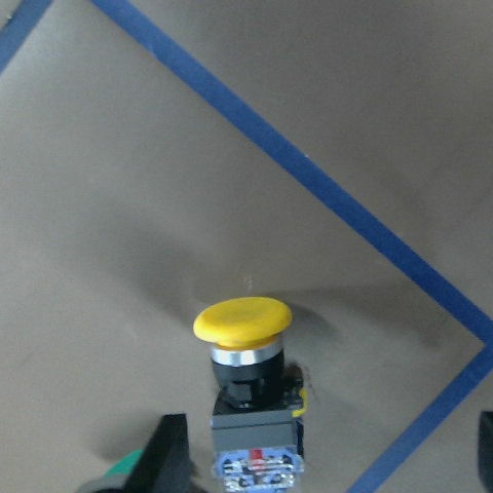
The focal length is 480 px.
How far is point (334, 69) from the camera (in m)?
0.195
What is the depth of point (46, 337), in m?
0.213
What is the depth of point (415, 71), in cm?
19.5
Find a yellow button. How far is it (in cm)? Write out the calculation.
Pixel: (239, 324)
Endpoints: (194, 323), (290, 323)
Size in pixels = 290 − 194 = 96 px
Actual size ≈ 4.1 cm
Depth = focal length × actual size / size in pixels = 480 × 4.1 / 96 = 20.5 cm
